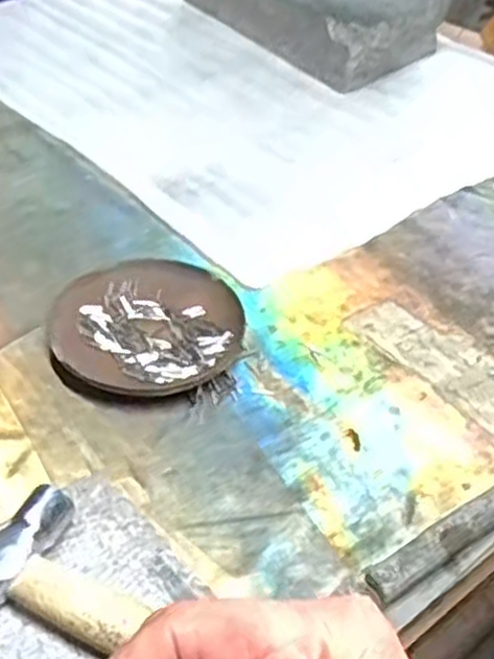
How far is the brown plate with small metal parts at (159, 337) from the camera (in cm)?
49.1
